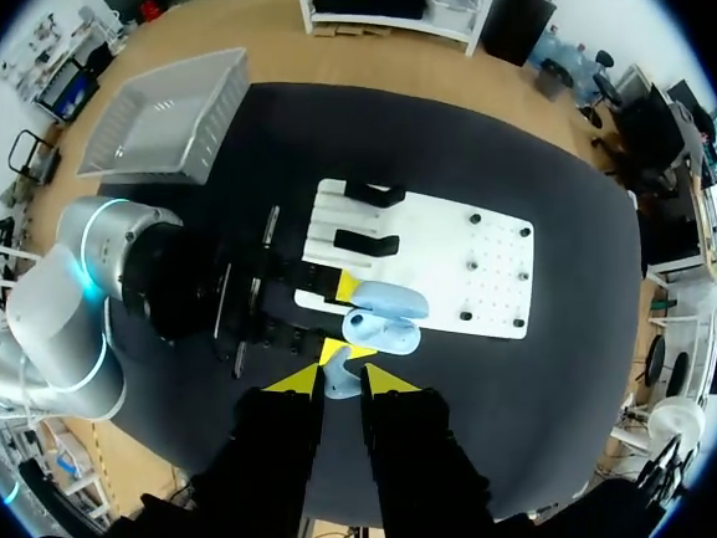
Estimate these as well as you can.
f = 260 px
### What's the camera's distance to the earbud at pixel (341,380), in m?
Around 0.10 m.

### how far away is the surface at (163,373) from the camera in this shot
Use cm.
Around 28 cm.

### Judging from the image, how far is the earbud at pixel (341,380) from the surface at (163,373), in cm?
Around 34 cm.

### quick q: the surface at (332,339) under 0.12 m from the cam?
No.

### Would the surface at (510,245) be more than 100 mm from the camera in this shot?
Yes.

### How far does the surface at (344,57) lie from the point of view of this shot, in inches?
Around 49 in.

